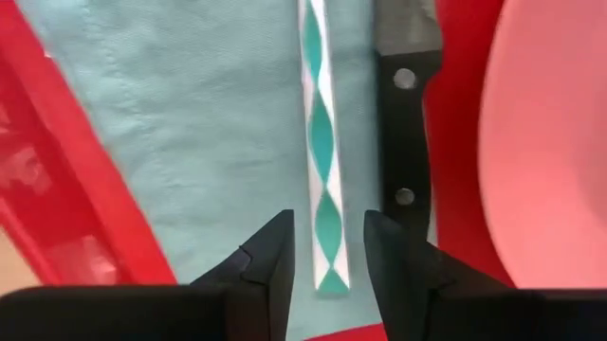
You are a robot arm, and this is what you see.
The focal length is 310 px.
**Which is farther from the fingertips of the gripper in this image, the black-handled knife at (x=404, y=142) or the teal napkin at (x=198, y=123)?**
teal napkin

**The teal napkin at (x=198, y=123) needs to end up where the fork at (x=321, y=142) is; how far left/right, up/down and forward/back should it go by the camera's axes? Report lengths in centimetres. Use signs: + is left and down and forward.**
-4.7, 0.8, -0.6

